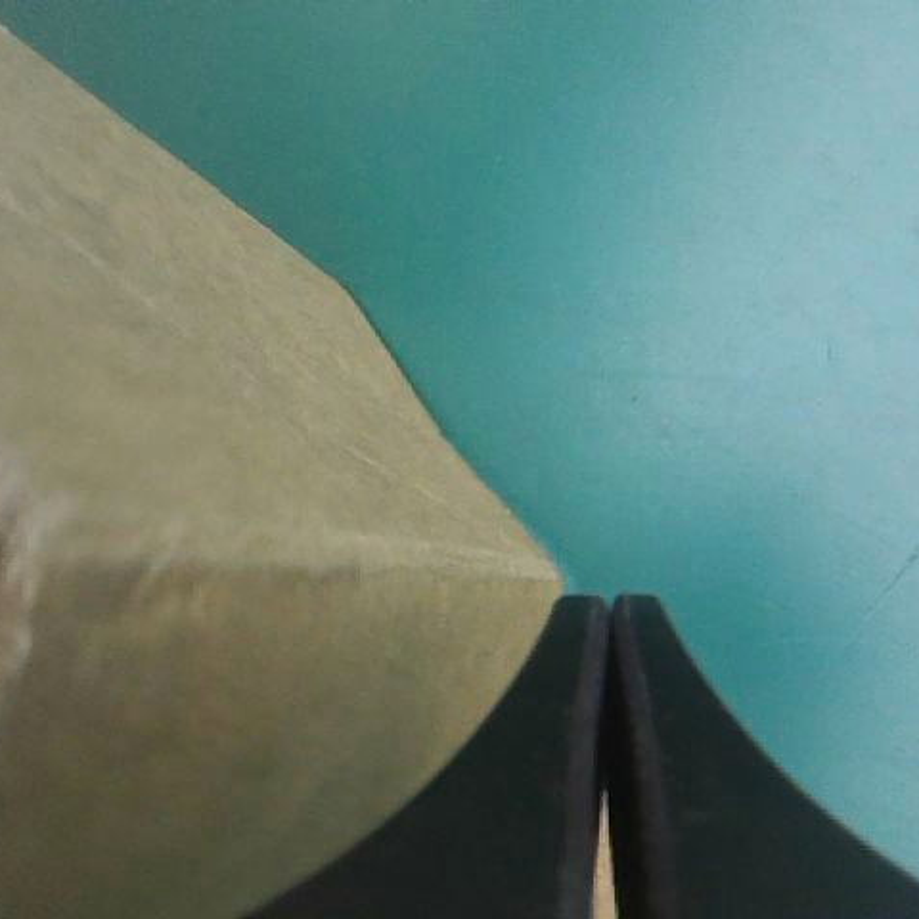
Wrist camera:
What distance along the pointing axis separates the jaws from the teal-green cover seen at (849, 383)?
0.126 metres

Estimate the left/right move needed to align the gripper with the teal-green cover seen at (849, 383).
Right: 0.062 metres

